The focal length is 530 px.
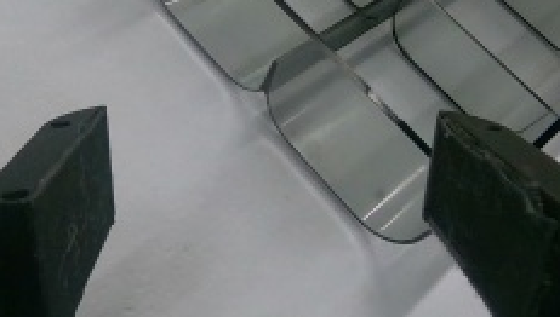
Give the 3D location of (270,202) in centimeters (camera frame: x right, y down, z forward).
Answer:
(-0.3, 1.3, 15.6)

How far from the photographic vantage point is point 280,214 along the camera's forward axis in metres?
0.155

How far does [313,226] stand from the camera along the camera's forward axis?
15.6cm

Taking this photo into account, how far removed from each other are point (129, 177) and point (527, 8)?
17.3 centimetres

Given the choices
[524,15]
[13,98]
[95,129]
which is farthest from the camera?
[524,15]

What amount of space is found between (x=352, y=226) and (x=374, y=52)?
66 mm

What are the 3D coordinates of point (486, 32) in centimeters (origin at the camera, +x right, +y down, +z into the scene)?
(7.9, -4.8, 20.9)

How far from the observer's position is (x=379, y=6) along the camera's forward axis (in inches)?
6.80

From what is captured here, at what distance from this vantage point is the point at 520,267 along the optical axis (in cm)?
8.0

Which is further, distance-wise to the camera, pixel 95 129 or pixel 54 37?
pixel 54 37

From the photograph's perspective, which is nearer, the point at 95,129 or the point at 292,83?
the point at 95,129

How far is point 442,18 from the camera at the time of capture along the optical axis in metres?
0.205

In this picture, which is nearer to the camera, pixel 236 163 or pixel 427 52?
pixel 236 163

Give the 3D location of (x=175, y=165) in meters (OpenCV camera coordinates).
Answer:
(-0.031, 0.002, 0.153)

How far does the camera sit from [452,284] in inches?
6.28

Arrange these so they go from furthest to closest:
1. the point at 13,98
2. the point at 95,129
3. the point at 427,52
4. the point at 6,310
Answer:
the point at 427,52, the point at 13,98, the point at 95,129, the point at 6,310

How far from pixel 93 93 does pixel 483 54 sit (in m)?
0.142

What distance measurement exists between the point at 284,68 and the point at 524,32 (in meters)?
0.123

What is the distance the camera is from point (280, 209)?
0.155 m

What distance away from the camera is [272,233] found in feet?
0.497

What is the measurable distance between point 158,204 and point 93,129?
0.055 meters

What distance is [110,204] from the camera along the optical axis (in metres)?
0.105
